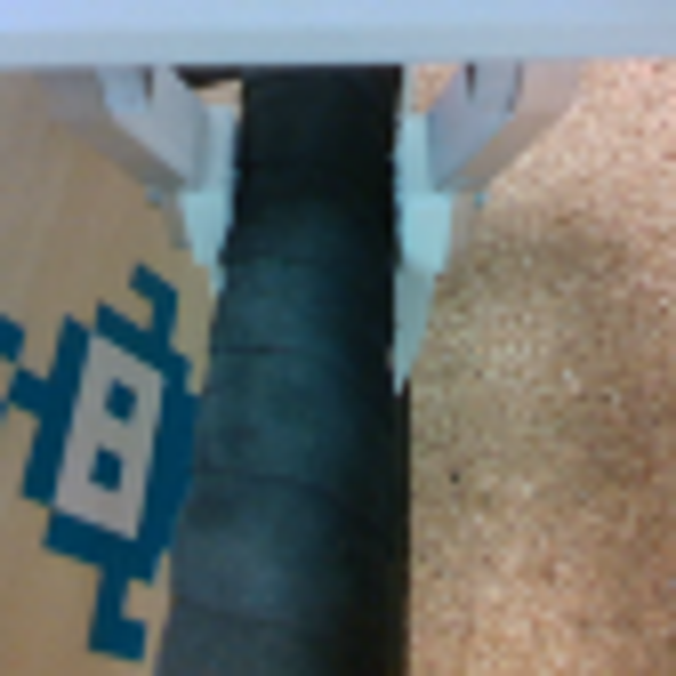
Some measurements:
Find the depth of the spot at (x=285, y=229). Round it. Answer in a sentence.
From the lens, the spot at (x=285, y=229) is about 0.14 metres away.
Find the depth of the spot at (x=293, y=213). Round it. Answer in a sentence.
From the lens, the spot at (x=293, y=213) is about 0.14 metres away.
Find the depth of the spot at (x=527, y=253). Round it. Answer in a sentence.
From the lens, the spot at (x=527, y=253) is about 0.30 metres away.
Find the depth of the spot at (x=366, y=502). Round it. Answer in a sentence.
From the lens, the spot at (x=366, y=502) is about 0.12 metres away.
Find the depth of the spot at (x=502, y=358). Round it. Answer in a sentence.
From the lens, the spot at (x=502, y=358) is about 0.28 metres away.
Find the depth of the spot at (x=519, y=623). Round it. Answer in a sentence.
From the lens, the spot at (x=519, y=623) is about 0.24 metres away.
